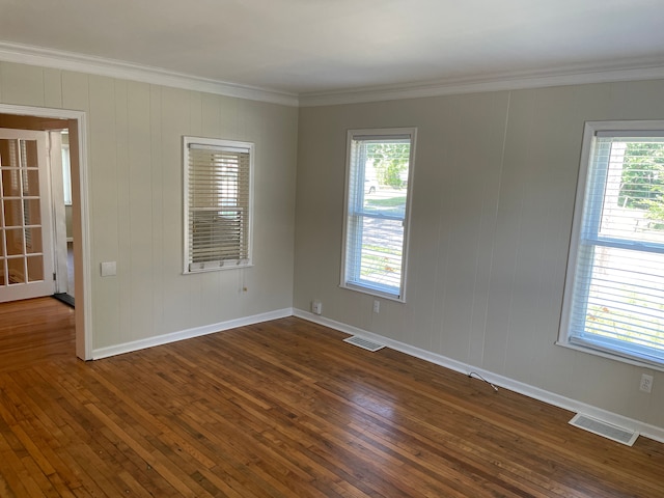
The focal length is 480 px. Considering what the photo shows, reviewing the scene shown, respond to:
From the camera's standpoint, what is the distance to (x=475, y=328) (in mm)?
4121

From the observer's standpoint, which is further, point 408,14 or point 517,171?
point 517,171

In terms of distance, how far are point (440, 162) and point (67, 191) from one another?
848cm

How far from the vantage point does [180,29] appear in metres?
2.82

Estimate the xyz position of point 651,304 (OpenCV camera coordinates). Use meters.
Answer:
(2.17, 0.38, 3.25)

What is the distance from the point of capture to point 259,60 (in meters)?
3.58

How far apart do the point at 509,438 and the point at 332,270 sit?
8.35ft

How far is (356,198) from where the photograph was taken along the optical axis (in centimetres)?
493

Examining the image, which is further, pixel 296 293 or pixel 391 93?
pixel 296 293

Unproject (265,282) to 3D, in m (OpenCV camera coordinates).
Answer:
(-0.76, 0.38, 5.39)

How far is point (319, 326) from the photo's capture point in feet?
17.6

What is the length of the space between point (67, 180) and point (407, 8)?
9907mm

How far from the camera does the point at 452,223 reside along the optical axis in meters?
4.18

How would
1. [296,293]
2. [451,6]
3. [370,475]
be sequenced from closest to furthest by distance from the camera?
[451,6]
[370,475]
[296,293]

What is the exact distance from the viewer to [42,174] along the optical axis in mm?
5750

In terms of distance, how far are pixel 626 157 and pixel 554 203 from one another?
1.80 ft

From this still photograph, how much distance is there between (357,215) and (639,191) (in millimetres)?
2489

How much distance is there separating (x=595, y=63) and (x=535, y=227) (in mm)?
1200

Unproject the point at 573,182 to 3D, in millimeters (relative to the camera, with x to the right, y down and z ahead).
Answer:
(1757, -487, 3482)

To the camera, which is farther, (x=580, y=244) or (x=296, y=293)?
(x=296, y=293)

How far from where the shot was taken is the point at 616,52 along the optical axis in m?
2.96

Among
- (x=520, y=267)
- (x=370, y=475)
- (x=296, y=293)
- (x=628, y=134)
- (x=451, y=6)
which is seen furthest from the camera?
(x=296, y=293)

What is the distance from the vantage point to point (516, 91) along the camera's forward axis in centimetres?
373
